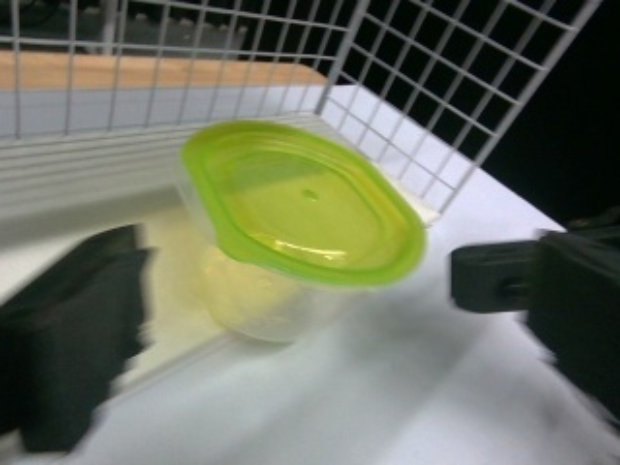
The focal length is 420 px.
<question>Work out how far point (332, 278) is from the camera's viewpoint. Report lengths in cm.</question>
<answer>Around 14.3 centimeters.</answer>
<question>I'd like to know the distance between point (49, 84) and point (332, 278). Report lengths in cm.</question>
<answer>About 29.4 centimeters, straight-line.</answer>
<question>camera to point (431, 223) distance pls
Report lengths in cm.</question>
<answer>It's roughly 34.4 centimeters from the lens.</answer>
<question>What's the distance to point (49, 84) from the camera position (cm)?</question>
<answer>Close to 31.0 centimeters.</answer>
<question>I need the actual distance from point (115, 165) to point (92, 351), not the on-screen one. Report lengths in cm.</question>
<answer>19.5 centimeters or so.</answer>
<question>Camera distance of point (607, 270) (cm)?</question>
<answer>Estimated at 7.8 centimeters.</answer>
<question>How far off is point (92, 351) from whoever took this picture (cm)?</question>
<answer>Looks like 6.2 centimeters.</answer>
